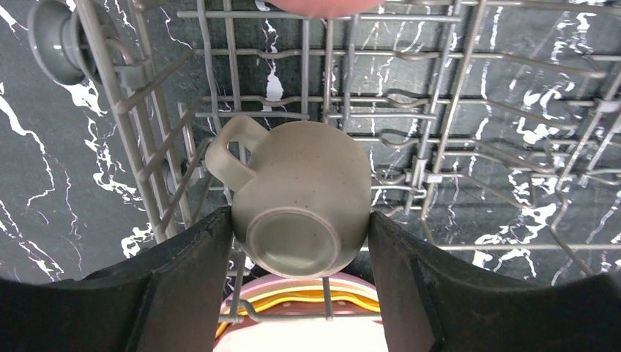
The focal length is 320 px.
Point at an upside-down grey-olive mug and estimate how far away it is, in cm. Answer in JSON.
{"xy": [299, 194], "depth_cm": 12.2}
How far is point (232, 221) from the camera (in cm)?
13.8
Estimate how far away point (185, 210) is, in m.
0.177
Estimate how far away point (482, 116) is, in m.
0.218
